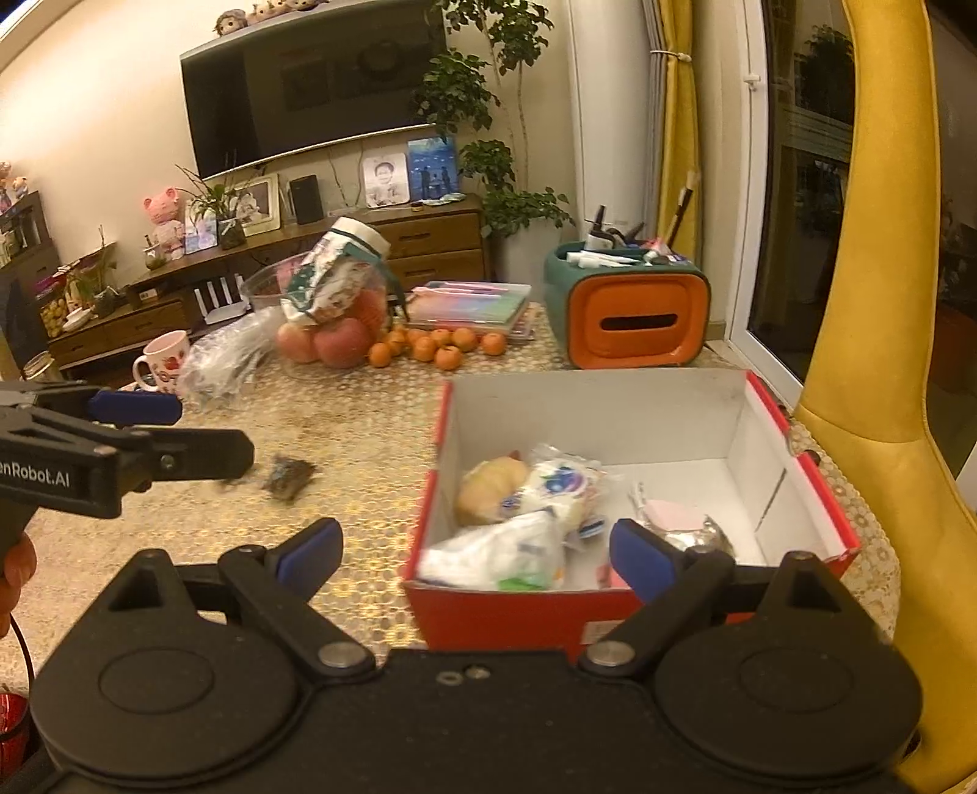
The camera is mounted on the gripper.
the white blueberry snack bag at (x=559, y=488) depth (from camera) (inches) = 13.0
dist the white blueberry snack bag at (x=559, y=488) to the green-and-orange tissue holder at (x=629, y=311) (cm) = 26.2
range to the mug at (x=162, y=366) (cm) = 59.1
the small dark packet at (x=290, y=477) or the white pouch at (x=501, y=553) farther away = small dark packet
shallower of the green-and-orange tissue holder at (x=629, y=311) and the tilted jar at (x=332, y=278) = green-and-orange tissue holder
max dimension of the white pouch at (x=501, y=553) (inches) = 3.0
